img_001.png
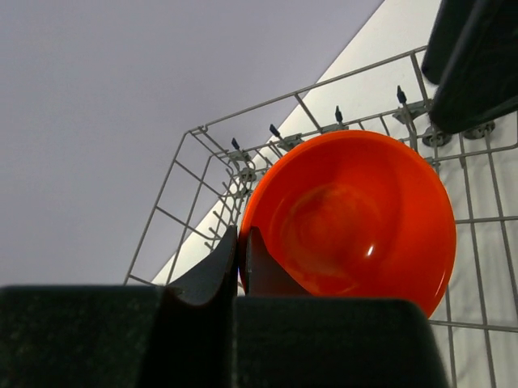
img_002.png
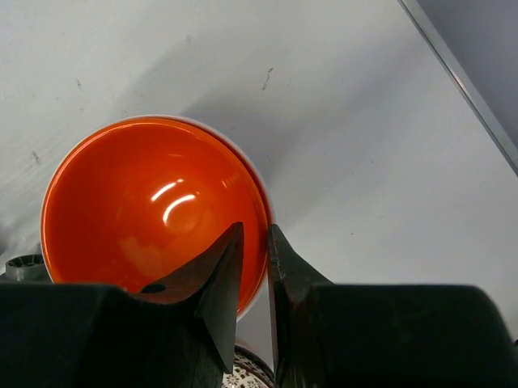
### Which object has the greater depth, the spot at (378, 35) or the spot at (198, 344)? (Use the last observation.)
spot at (378, 35)

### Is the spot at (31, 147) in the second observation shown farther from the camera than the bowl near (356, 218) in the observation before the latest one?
Yep

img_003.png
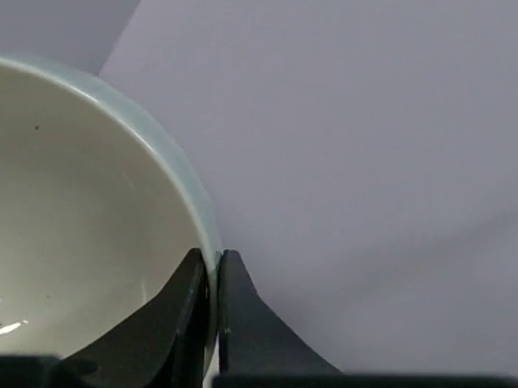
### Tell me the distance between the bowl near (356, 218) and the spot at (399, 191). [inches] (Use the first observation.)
1.2

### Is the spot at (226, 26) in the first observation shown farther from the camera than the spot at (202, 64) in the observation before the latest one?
Yep

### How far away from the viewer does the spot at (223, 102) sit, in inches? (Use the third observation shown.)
29.8

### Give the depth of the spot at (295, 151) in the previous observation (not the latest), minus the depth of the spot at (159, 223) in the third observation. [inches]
3.7

